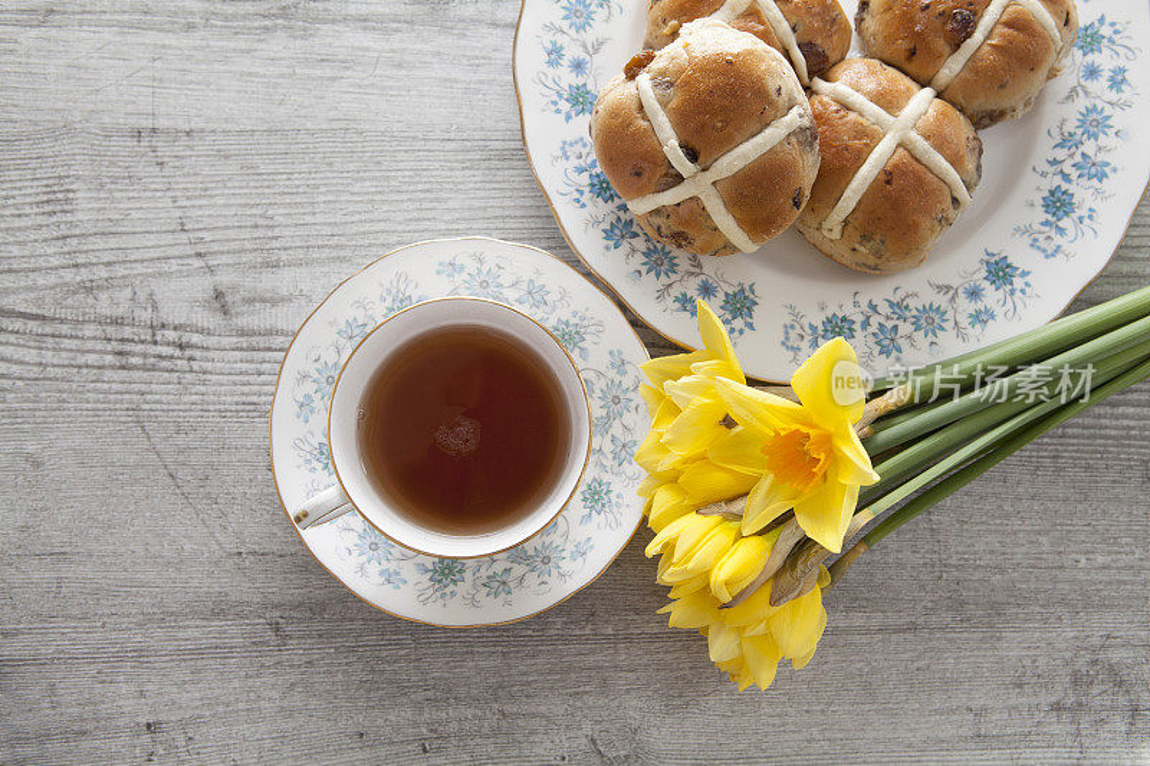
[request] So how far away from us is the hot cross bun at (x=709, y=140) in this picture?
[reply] 35.2 cm
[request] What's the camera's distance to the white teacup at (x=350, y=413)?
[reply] 35.5 cm
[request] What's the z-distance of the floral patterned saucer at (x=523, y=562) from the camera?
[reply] 37.7 cm
